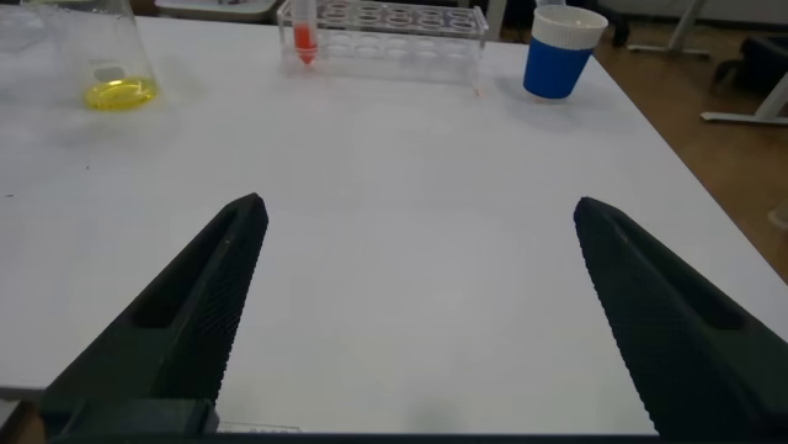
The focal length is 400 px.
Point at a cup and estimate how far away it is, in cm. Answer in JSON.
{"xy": [568, 30], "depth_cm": 41.6}
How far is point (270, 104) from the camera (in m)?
0.449
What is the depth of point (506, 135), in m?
0.429
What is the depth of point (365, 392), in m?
0.225
